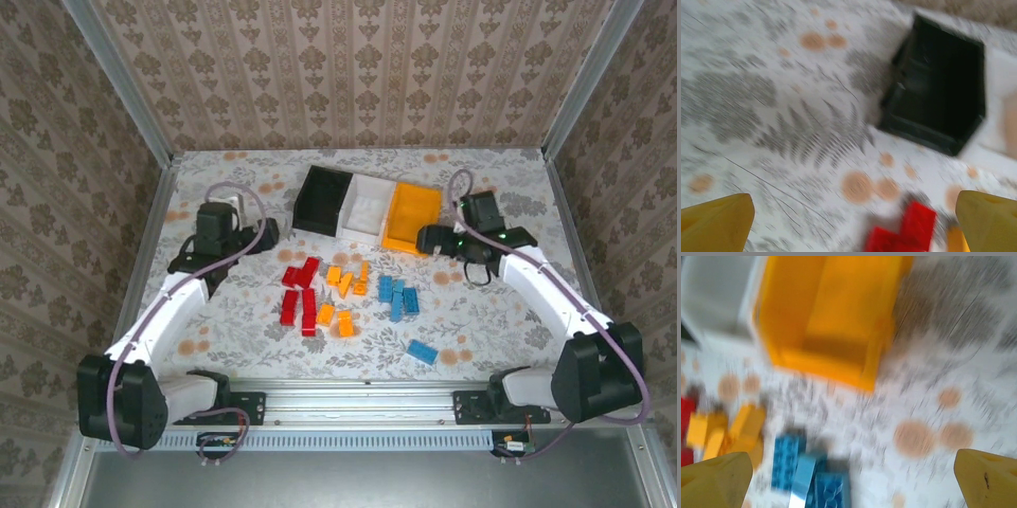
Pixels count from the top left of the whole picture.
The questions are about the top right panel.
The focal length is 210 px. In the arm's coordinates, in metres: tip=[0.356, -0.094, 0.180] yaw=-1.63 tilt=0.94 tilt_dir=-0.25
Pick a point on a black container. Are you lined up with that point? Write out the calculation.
Black container: at (938, 99)
Spot straight below the gripper: (819, 217)
Offset right in the picture: about 0.187 m
Offset up in the picture: about 0.179 m
Picture right, in the arm's axes = (cos(yaw), sin(yaw)) = (cos(-1.63), sin(-1.63)) = (-0.059, -0.998)
Picture up, in the arm's axes = (-sin(yaw), cos(yaw)) = (0.998, -0.059)
Move = offset right * picture right + offset up * picture up = 0.187 * (-0.059, -0.998) + 0.179 * (0.998, -0.059) = (0.168, -0.197) m
Target = tip + move = (0.356, -0.094) + (0.168, -0.197) = (0.524, -0.291) m
Length of the move = sqrt(0.168^2 + (-0.197)^2) = 0.259 m
Lined up (within 0.02 m)? 0.259 >= 0.02, so no
